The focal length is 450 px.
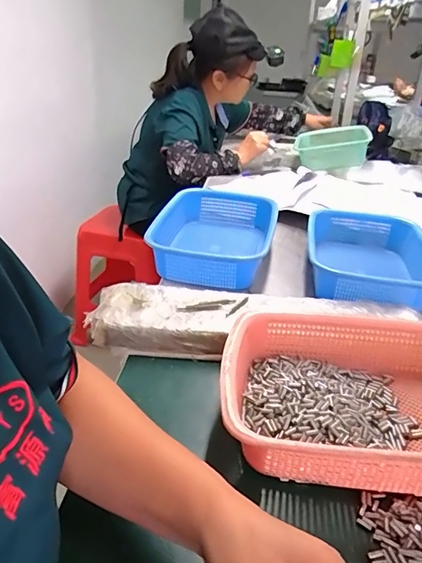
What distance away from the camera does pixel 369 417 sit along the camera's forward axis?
0.482 meters

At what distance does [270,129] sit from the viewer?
1592 millimetres

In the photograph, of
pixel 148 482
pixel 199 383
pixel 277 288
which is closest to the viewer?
pixel 148 482

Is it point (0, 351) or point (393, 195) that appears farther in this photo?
point (393, 195)

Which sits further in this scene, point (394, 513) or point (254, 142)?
point (254, 142)

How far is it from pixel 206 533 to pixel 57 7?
6.564 feet

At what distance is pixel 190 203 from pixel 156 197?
53.3 centimetres

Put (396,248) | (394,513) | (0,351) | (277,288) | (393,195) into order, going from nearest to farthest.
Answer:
(0,351) < (394,513) < (277,288) < (396,248) < (393,195)

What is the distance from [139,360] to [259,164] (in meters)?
1.025

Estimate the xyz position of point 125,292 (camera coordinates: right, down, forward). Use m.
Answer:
(-0.121, 0.015, 0.629)

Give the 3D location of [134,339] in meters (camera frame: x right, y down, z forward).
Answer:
(-0.098, 0.075, 0.574)

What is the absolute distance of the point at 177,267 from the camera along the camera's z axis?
2.371 ft

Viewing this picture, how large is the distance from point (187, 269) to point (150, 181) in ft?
2.497

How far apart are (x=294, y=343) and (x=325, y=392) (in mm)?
93

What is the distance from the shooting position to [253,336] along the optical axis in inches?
21.73

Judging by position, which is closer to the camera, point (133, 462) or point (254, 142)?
point (133, 462)

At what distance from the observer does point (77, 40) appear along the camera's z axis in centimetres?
183.1

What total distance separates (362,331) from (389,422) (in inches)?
4.43

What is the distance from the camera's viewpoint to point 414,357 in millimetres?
552

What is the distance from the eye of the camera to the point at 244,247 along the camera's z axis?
0.877 m

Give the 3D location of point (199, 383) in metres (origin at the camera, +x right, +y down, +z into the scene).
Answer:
(-0.014, 0.125, 0.544)

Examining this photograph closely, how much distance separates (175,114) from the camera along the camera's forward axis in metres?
1.251

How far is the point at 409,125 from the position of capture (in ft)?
5.070
